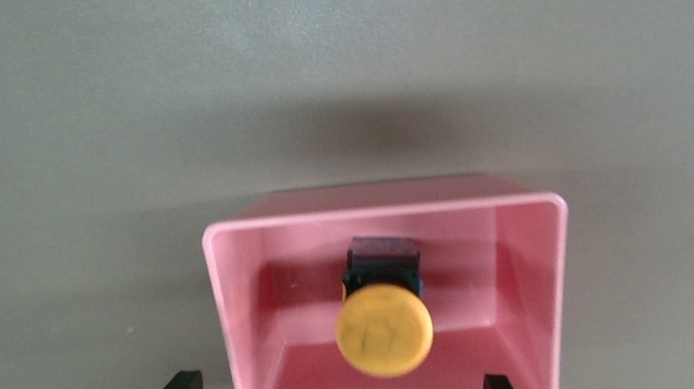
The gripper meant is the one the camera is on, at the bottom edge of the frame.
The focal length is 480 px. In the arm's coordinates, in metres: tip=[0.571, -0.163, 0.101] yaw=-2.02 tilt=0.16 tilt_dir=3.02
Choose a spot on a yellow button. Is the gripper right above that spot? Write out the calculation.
Yellow button: at (385, 331)
Spot straight below the gripper: (347, 344)
Error right in the image: about 0.015 m
Error up in the image: about 0.005 m
Image right, in the arm's axes = (cos(yaw), sin(yaw)) = (cos(-2.02), sin(-2.02)) = (-0.434, -0.901)
Image up, in the arm's axes = (-sin(yaw), cos(yaw)) = (0.901, -0.434)
Move = error right * image right + error up * image up = 0.015 * (-0.434, -0.901) + 0.005 * (0.901, -0.434) = (-0.002, -0.016) m
Target = tip + move = (0.571, -0.163) + (-0.002, -0.016) = (0.569, -0.179) m
Distance to move = sqrt((-0.002)^2 + (-0.016)^2) = 0.016 m
Lined up (within 0.02 m)? 0.016 < 0.02, so yes
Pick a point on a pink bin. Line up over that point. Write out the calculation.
Pink bin: at (388, 203)
Spot straight below the gripper: (347, 344)
Error right in the image: about 0.020 m
Error up in the image: about 0.052 m
Image right, in the arm's axes = (cos(yaw), sin(yaw)) = (cos(-2.02), sin(-2.02)) = (-0.434, -0.901)
Image up, in the arm's axes = (-sin(yaw), cos(yaw)) = (0.901, -0.434)
Move = error right * image right + error up * image up = 0.020 * (-0.434, -0.901) + 0.052 * (0.901, -0.434) = (0.038, -0.041) m
Target = tip + move = (0.571, -0.163) + (0.038, -0.041) = (0.609, -0.204) m
Distance to move = sqrt(0.038^2 + (-0.041)^2) = 0.056 m
Lined up before moving (within 0.02 m)? 0.056 >= 0.02, so no
